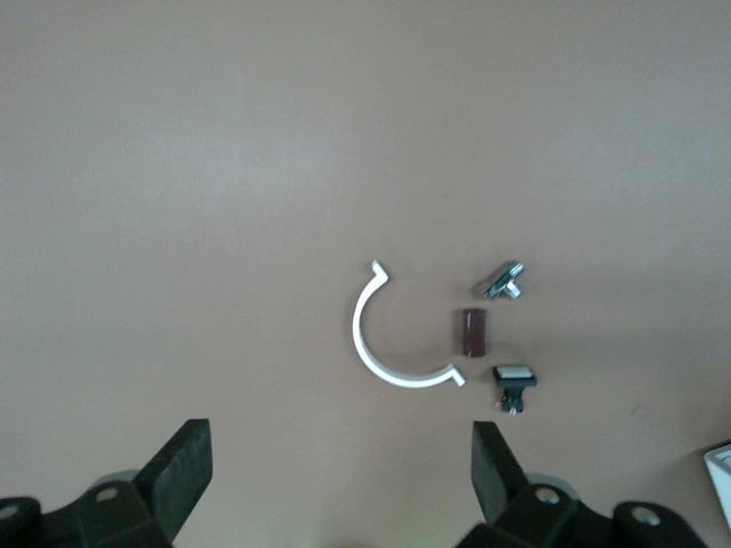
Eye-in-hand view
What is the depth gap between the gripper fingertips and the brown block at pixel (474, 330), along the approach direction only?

Approximately 0.407m.

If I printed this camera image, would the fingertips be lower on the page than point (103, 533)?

No.

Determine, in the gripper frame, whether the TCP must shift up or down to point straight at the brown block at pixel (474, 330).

Down.

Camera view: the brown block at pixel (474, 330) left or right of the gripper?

Right.

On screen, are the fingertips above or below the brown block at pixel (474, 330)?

Below.

